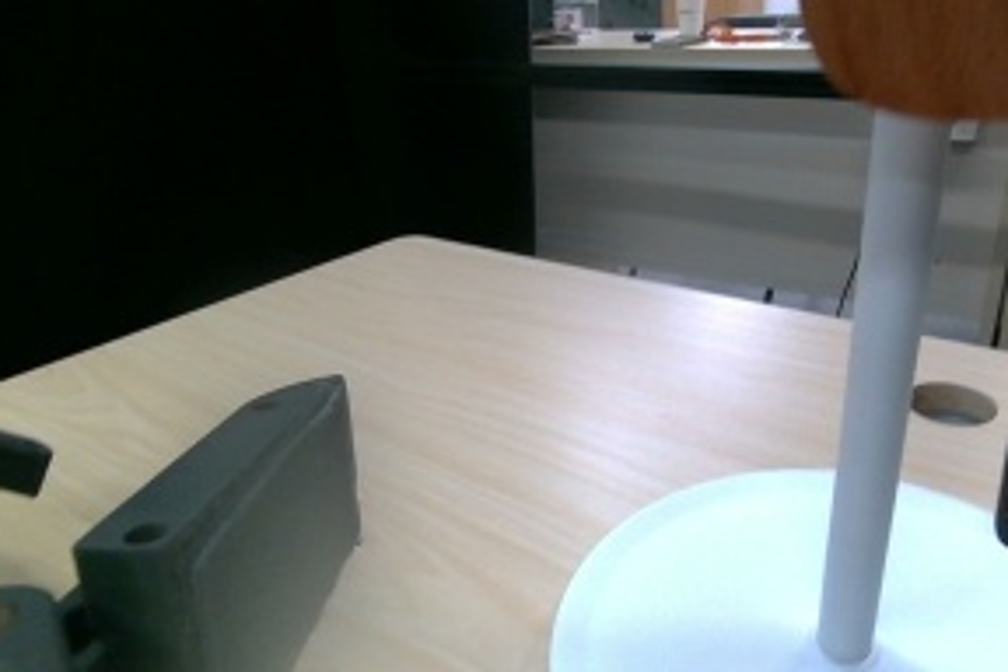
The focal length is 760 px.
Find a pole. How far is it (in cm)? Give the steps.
Location: (883, 379)
Edge pixels: (843, 385), (913, 393)
Size in the image = sqrt((913 - 843)^2 + (393 - 385)^2) = 70 px
True size ≈ 1.9 cm
Depth = focal length * true size / size in the image = 760 * 1.9 / 70 = 20.6 cm
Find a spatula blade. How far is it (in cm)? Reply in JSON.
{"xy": [1002, 12], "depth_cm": 15.2}
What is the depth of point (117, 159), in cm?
134.9
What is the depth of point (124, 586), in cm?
6.2
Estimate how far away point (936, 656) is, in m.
0.260
